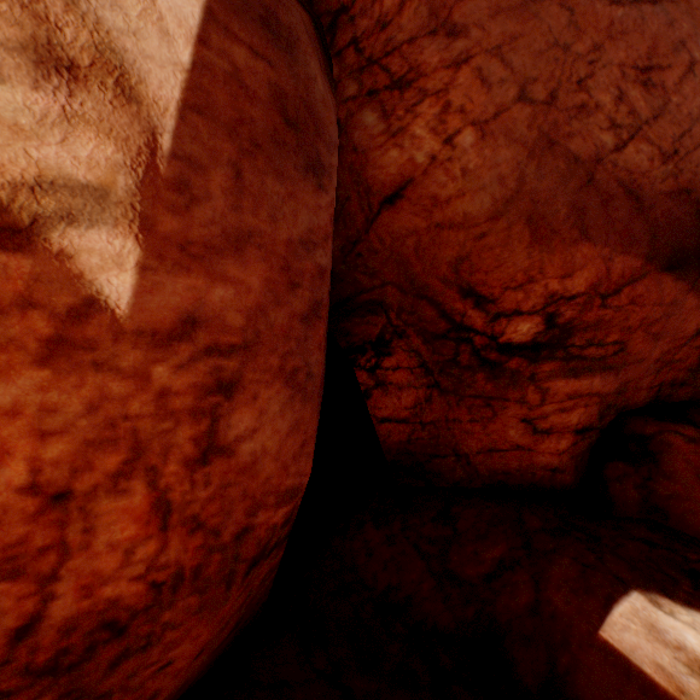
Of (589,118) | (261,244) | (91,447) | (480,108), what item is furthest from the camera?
(589,118)

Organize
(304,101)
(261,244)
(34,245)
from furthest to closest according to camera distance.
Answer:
(304,101) → (261,244) → (34,245)

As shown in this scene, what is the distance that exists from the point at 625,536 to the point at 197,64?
7770 millimetres

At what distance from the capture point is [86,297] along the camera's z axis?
6.96ft

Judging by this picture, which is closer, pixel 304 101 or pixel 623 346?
pixel 304 101

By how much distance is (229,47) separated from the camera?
2.81 m

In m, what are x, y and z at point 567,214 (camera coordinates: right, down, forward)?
(3.20, -2.00, 5.66)

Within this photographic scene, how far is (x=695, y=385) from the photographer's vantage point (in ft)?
24.3

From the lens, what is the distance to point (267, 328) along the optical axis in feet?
10.7

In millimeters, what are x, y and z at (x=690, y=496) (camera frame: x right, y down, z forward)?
(5356, 2300, 6128)

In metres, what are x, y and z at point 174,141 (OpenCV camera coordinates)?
(-1.14, -1.36, 2.49)

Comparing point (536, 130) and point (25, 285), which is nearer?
point (25, 285)

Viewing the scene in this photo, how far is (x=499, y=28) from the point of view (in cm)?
522

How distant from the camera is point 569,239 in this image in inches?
224

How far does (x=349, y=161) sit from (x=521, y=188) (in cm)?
271

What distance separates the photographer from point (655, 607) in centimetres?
481

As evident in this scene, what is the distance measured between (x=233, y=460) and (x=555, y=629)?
4.49 m

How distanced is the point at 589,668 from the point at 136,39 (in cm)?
700

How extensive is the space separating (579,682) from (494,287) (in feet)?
16.0

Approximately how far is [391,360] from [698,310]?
5163mm

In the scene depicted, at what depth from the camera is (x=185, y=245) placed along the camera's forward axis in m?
2.58

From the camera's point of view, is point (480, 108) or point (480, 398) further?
point (480, 398)

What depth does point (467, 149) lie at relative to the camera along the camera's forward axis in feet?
17.5
